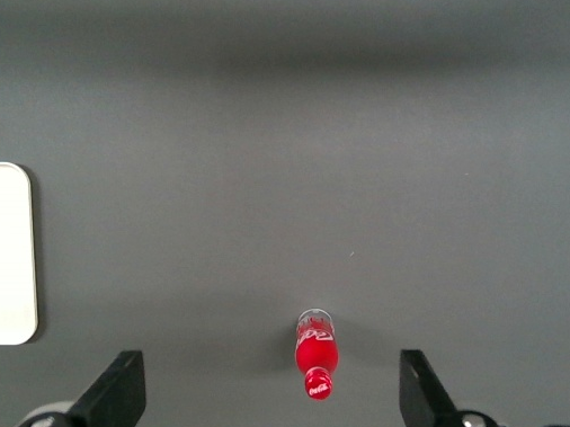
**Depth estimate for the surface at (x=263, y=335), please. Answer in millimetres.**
636

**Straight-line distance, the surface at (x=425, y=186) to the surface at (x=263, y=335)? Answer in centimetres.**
30.9

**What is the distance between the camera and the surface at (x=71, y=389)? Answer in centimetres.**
68.3

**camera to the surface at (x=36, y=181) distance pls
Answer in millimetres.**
632

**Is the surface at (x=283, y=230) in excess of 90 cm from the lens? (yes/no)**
No

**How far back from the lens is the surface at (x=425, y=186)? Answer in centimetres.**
61.5

